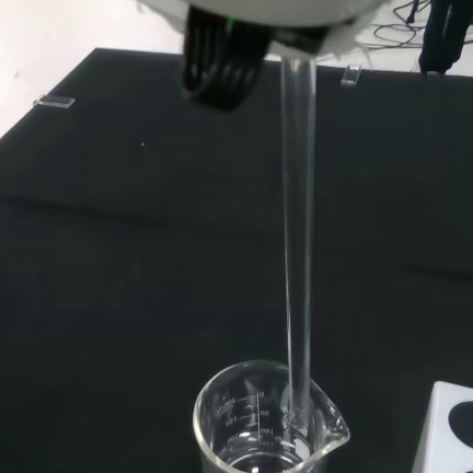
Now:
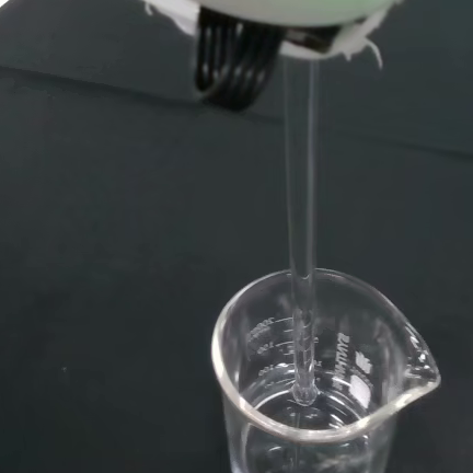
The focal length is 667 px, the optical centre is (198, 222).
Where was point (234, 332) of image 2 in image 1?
[208, 409]
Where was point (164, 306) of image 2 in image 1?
[151, 393]
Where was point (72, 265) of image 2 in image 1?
[74, 364]
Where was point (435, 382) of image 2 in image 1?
[346, 437]
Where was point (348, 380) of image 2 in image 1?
[293, 443]
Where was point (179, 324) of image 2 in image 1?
[163, 408]
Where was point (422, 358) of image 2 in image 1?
[337, 422]
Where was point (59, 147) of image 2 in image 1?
[56, 264]
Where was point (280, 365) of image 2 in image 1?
[243, 434]
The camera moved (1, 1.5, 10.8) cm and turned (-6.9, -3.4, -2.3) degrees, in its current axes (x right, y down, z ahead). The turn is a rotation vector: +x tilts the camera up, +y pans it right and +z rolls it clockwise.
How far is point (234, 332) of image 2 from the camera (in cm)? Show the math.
Match in image 1: (208, 409)
Lens distortion: small
Without the rotation = (208, 409) rotated by (6.9, 3.4, 2.3) degrees = (241, 326)
Parallax in x = 241 - 234 = 7 px, too small to triangulate
Depth ≈ 24.0 cm
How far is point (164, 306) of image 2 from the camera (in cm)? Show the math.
Match in image 1: (151, 393)
Lens distortion: small
Without the rotation = (151, 393) rotated by (6.9, 3.4, 2.3) degrees = (186, 308)
Parallax in x = 186 - 164 = 22 px
Pixels from centre = 186 - 198 = -12 px
Depth = (focal length · move right - pixels from centre · move ahead) / parallax = (667 · 1 - (-12) · 10.8) / 22 = (667 - (-129.6)) / 22 = 796.6 / 22 = 36.2 cm
